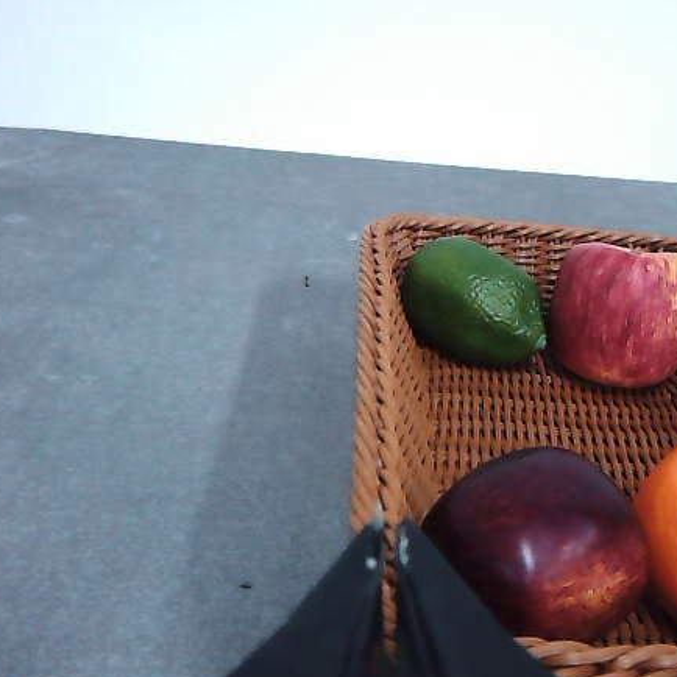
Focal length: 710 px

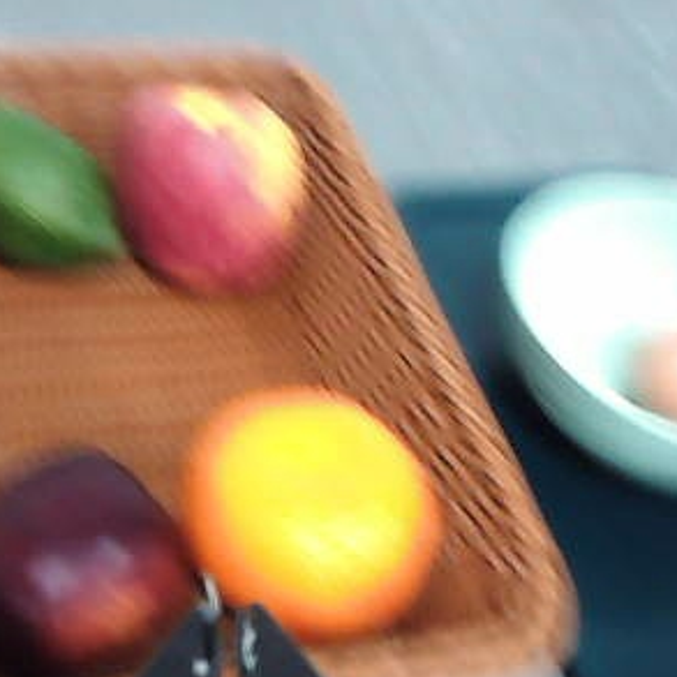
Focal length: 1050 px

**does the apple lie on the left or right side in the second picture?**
Left.

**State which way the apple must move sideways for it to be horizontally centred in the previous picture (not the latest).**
Left.

